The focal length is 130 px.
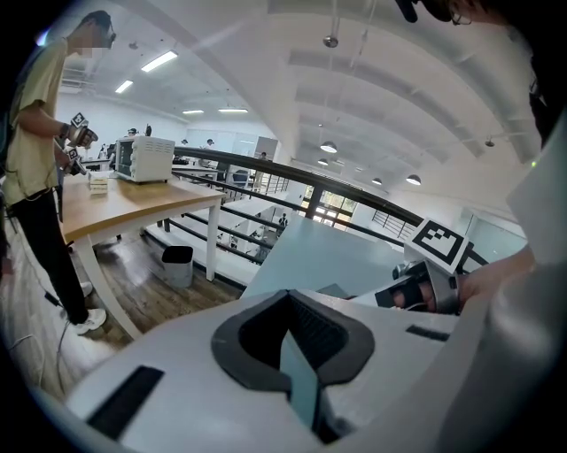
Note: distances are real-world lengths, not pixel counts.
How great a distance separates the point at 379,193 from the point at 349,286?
813.7cm

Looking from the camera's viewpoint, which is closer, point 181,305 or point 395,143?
point 181,305

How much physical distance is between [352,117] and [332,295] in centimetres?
527.4

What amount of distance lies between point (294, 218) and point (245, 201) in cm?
302.7

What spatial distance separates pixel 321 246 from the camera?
1.520 ft

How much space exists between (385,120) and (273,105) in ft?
11.231

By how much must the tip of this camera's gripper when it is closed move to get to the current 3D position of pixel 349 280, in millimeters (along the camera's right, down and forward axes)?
(156, 88, 202)

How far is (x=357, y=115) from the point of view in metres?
3.235

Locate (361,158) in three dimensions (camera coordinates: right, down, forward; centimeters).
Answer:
(360.1, -315.9, 545.2)

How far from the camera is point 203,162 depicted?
384.0 cm

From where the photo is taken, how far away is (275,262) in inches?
12.23

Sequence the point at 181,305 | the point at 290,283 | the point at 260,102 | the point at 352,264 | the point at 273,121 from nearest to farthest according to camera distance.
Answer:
the point at 290,283
the point at 352,264
the point at 181,305
the point at 260,102
the point at 273,121

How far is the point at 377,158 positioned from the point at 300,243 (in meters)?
6.870

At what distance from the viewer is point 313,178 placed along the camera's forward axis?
0.803 metres

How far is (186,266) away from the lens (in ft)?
2.714

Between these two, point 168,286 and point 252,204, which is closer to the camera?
point 168,286

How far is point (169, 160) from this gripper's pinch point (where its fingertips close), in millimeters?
1052

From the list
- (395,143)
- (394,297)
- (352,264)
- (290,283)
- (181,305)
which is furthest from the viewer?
(395,143)

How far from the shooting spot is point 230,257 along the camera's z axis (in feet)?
4.238

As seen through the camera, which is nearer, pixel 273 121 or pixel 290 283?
pixel 290 283

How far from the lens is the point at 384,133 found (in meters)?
3.420

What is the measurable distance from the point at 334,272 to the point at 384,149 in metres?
6.312

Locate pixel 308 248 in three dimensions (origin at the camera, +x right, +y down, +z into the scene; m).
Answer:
(0.075, 0.075, 0.429)

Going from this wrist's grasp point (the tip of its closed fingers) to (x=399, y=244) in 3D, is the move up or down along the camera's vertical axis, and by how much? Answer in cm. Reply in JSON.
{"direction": "down", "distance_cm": 9.1}

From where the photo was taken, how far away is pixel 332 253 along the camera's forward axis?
43.7 centimetres

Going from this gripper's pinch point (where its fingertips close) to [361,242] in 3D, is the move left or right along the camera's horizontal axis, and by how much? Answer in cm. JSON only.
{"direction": "right", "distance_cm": 39.7}

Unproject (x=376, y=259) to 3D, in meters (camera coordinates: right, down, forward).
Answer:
(0.381, 0.144, 0.487)
